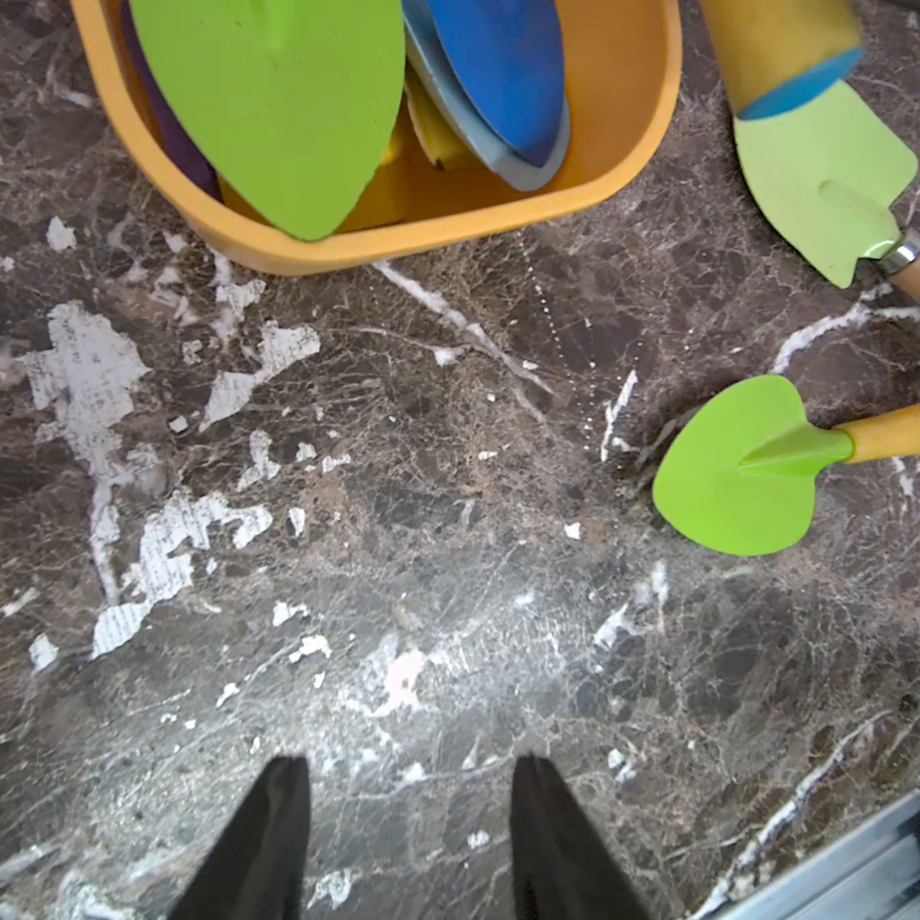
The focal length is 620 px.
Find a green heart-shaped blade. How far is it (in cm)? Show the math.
Location: (267, 16)
Edges: (152, 69), (404, 60)
Apparent span = √((404 − 152)² + (69 − 60)²) = 252 px
Real span ≈ 6.5 cm
Depth = focal length × real span / apparent span = 620 × 6.5 / 252 = 16.0 cm
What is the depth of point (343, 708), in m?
0.219
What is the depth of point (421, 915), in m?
0.227
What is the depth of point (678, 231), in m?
0.265
